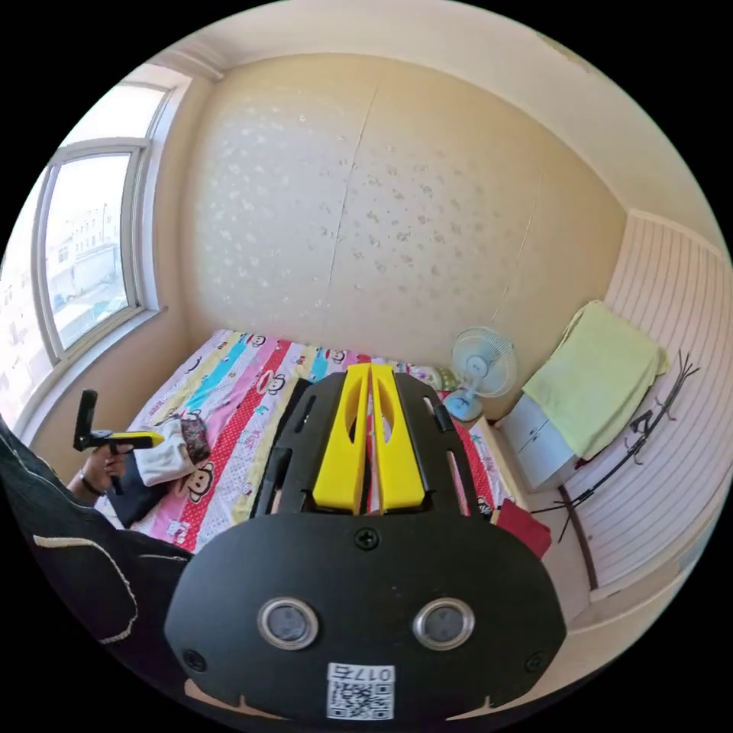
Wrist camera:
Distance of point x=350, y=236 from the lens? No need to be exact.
Maybe 122 centimetres.
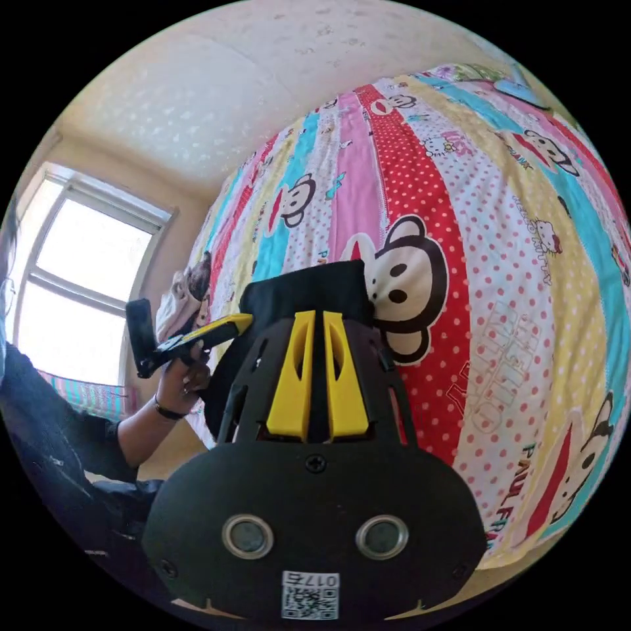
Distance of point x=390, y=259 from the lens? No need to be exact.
Maybe 23 centimetres.
